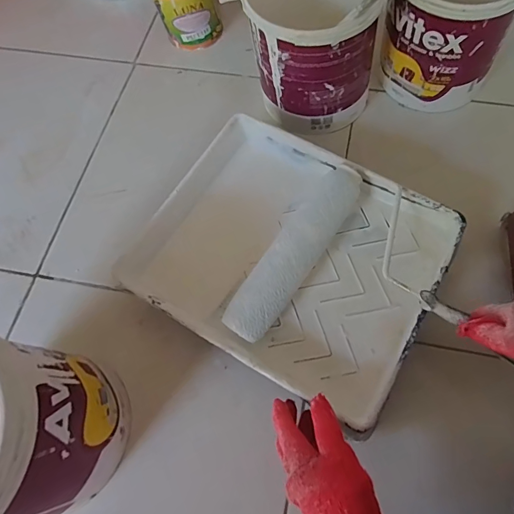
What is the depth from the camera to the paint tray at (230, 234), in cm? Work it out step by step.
Edges: (156, 212), (416, 335)
True size across the view ≈ 37.3 cm
Apparent size = sqrt((416 - 156)^2 + (335 - 212)^2) = 288 px
Focal length ≈ 400 px
Depth = focal length * true size / apparent size = 400 * 37.3 / 288 = 51.8 cm
